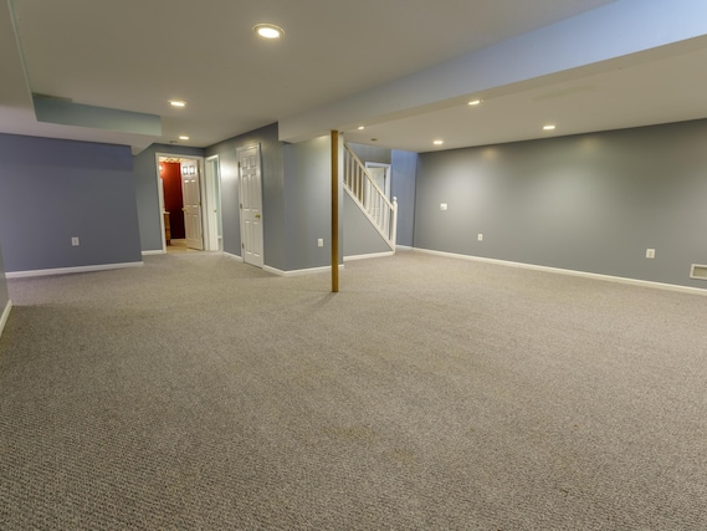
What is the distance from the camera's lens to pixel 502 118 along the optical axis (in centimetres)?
461

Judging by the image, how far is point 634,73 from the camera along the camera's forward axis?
2960mm

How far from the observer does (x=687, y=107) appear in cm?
396

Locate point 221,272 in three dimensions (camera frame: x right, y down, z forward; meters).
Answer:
(-2.09, 0.12, 5.80)

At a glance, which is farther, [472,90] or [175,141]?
[175,141]

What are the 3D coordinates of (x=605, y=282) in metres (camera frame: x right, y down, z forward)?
(3.74, 0.26, 5.30)

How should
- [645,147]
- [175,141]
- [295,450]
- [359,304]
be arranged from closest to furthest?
1. [295,450]
2. [359,304]
3. [645,147]
4. [175,141]

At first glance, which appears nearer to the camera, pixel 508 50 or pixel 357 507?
pixel 357 507

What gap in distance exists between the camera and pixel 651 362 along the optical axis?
8.80 ft

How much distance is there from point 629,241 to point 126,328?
6.40 meters

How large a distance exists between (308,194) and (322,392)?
3871 mm

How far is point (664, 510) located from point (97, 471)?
2.32m

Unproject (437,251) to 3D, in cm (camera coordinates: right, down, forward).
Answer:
(183, -30, 780)

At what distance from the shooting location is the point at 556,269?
6024mm

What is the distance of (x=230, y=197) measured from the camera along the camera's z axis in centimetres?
695

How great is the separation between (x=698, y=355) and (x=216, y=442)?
3.55 meters

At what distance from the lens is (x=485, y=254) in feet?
22.9

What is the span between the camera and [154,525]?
132 cm

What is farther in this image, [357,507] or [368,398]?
[368,398]

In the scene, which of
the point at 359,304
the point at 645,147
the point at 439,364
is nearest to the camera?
the point at 439,364

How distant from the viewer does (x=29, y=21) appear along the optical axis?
2304 millimetres

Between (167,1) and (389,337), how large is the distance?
8.97 ft

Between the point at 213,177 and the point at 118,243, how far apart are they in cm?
250
